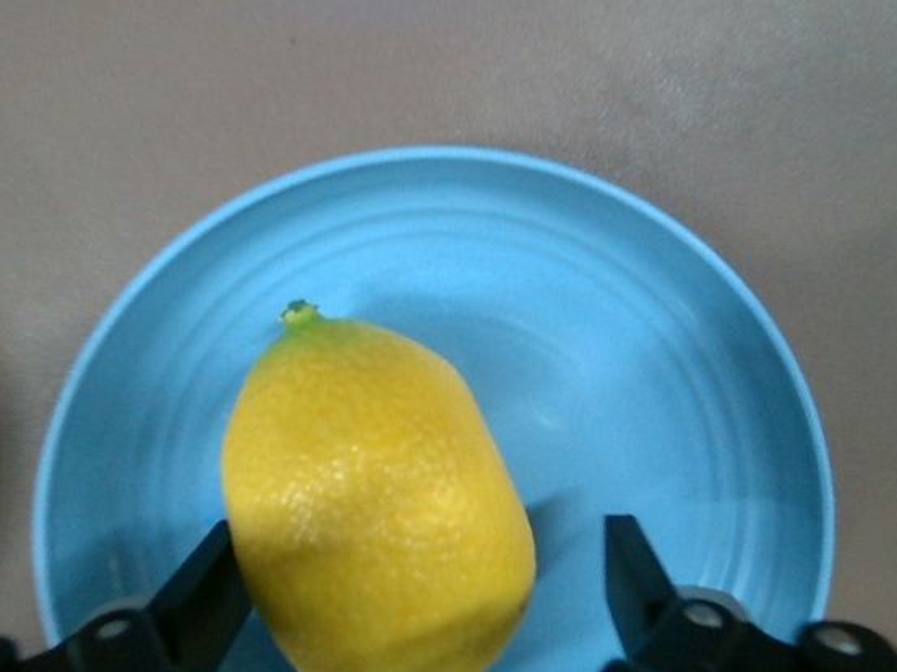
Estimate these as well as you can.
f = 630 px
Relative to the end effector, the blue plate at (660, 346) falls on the right.
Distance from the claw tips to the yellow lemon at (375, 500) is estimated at 0.056 m.
